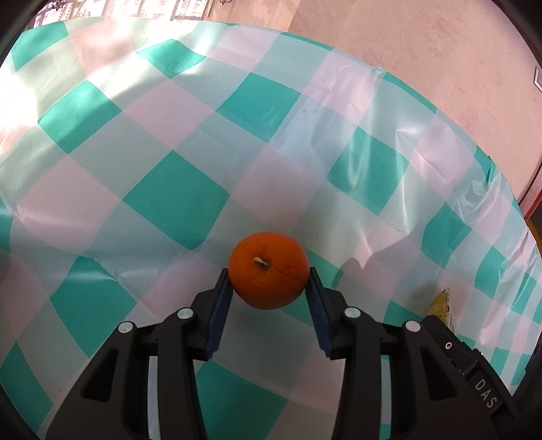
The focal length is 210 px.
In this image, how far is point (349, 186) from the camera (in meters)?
0.16

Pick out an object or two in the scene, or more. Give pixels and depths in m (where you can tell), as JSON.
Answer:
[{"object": "checked tablecloth", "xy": [176, 199], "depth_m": 0.125}, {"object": "pink floor", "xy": [423, 44]}]

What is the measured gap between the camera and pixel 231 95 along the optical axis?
166 mm

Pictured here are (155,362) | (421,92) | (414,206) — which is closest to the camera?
(155,362)

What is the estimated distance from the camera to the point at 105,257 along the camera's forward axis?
0.10 metres

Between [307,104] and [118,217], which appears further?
[307,104]

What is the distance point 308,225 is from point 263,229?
38mm

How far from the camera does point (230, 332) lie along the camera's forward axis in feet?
0.39

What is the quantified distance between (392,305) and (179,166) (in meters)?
0.21

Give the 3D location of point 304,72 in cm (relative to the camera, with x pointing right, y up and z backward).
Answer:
(3.1, 13.5, -15.1)

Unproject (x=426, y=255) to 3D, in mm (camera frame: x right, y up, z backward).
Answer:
(152, -32, -160)

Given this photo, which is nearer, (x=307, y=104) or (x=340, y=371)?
(x=340, y=371)

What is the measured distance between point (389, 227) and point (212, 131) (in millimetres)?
172

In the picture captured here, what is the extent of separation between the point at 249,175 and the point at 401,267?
6.28 inches

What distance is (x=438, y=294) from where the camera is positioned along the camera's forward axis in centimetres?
15.4

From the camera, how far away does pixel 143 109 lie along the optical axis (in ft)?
0.41

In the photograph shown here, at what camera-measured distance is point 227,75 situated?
16.4cm

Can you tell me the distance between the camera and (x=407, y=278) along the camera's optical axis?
162mm
